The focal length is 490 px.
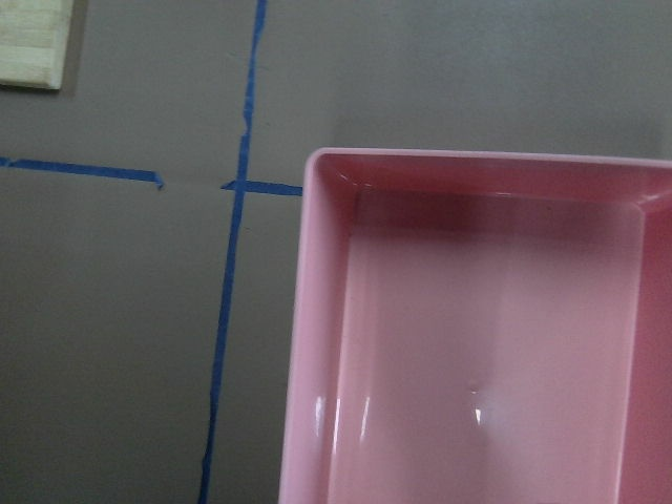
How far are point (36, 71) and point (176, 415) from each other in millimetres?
371

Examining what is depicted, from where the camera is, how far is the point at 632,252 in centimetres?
36.3

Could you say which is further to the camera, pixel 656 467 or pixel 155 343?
pixel 155 343

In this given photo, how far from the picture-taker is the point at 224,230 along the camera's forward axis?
0.450 metres

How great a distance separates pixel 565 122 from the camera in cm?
37.9

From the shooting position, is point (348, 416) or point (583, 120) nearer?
point (583, 120)

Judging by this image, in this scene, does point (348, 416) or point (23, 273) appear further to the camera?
point (23, 273)

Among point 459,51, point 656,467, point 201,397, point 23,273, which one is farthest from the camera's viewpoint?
point 23,273

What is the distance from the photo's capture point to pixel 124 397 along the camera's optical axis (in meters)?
0.475

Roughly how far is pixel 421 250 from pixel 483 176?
8.5cm

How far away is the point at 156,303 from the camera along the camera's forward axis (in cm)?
46.7

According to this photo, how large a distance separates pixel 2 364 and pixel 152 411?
7.38 inches

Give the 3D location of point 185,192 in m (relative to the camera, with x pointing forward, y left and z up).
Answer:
(0.461, 0.144, 0.055)

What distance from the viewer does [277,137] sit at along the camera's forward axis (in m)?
0.438

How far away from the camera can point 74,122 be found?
494 millimetres

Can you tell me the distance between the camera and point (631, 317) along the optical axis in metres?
0.363

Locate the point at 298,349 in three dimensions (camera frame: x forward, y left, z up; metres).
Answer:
(0.325, 0.026, -0.066)

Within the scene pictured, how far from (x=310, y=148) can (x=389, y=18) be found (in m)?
0.129

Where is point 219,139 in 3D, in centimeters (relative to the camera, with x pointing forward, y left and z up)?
(45.3, 10.9, 10.4)

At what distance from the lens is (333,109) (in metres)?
0.426

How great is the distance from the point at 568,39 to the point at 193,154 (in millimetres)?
335

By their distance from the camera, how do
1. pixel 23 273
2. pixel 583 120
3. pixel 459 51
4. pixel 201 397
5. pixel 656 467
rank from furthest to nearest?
1. pixel 23 273
2. pixel 201 397
3. pixel 459 51
4. pixel 583 120
5. pixel 656 467

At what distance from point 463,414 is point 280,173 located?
0.842 feet
